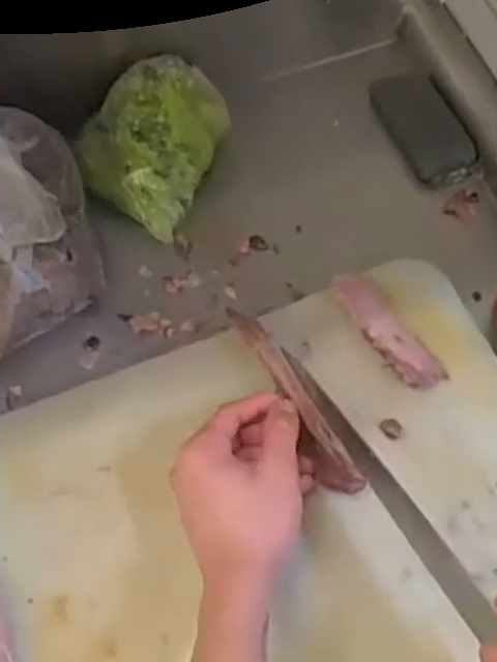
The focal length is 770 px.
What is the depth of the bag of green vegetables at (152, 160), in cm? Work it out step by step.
Opposite edges: (200, 69), (108, 201)
Actual span ≈ 13.7 cm
Span in pixels = sqrt((200 - 108)^2 + (201 - 69)^2) = 161 px
Distance from the camera = focal length * actual span / span in pixels = 770 * 13.7 / 161 = 65.5 cm
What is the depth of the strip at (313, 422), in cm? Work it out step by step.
Opposite edges: (228, 307), (349, 493)
Actual span ≈ 15.8 cm
Span in pixels = sqrt((349 - 228)^2 + (493 - 307)^2) = 222 px
Distance from the camera = focal length * actual span / span in pixels = 770 * 15.8 / 222 = 54.8 cm
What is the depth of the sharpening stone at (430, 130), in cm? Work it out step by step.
Opposite edges: (390, 76), (458, 182)
Actual span ≈ 11.3 cm
Span in pixels = sqrt((458 - 390)^2 + (182 - 76)^2) = 126 px
Distance from the camera = focal length * actual span / span in pixels = 770 * 11.3 / 126 = 69.1 cm
